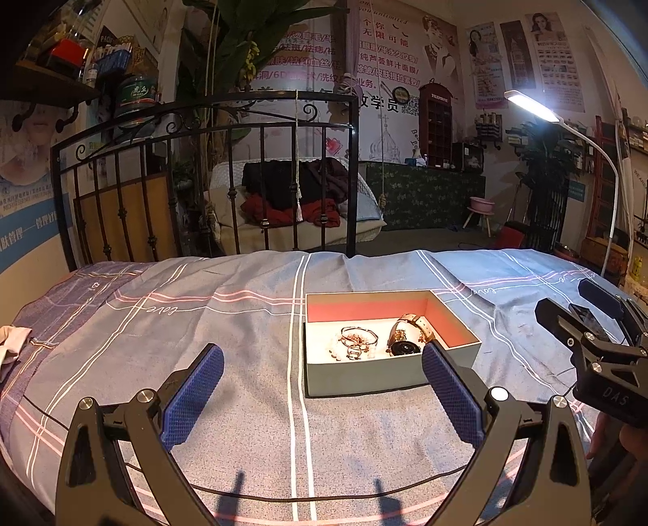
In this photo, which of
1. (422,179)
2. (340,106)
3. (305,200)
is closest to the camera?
(305,200)

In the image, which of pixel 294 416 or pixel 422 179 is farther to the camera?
pixel 422 179

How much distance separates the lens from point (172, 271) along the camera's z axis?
1.648 feet

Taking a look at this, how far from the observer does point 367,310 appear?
37.3 cm

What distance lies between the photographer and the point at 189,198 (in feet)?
6.317

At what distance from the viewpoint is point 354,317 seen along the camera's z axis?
37.6 centimetres

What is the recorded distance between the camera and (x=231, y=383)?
9.52 inches

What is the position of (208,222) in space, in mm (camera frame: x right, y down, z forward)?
(-649, -286, 1285)

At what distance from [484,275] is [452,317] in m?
0.284

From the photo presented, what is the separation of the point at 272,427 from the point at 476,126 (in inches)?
152.80

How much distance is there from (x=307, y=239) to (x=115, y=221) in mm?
1028

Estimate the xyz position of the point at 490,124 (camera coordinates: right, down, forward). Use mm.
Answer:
(2216, -1970, 2315)

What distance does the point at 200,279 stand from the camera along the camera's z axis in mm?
464

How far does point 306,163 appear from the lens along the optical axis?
5.462ft

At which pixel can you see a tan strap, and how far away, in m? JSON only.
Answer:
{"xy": [422, 326], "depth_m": 0.359}

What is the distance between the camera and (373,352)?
0.983 feet

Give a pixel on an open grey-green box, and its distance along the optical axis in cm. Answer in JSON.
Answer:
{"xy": [364, 378], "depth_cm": 23.3}

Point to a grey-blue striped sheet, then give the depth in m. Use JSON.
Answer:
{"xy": [202, 323], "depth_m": 0.341}

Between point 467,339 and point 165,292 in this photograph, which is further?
point 165,292

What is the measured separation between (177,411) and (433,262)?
0.603 m
